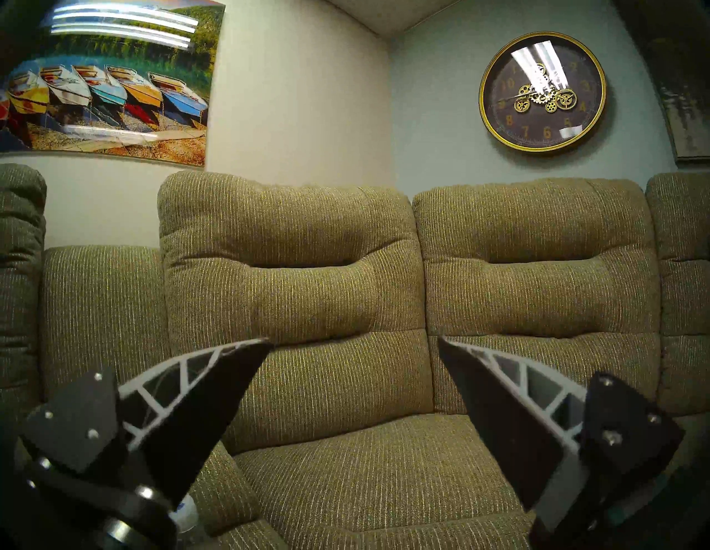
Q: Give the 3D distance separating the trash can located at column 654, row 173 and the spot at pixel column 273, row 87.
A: Not in view
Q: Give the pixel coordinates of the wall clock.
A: column 542, row 91
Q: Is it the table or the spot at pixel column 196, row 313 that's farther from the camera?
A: Can't see any table
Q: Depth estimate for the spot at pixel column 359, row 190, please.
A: About 80.6cm
